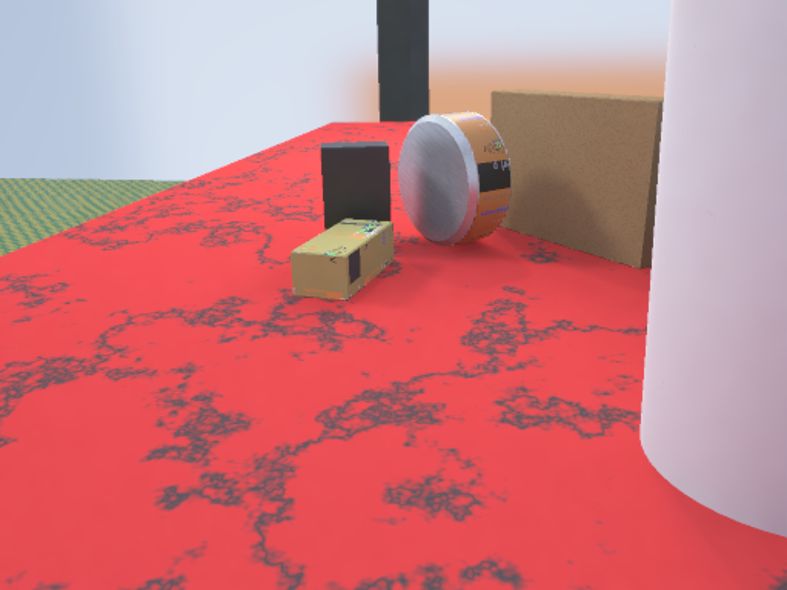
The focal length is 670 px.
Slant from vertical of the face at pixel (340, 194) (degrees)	0
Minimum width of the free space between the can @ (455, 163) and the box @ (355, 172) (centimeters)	1.3
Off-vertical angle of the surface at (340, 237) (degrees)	90
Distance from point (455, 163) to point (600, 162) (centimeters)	8.6
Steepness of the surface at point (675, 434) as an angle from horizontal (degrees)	87
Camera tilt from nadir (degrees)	70
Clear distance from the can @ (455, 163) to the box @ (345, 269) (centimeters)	3.9
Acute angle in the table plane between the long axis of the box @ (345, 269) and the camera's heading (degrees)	20
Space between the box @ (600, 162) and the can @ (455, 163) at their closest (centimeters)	3.3
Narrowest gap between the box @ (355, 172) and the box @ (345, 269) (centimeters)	1.6
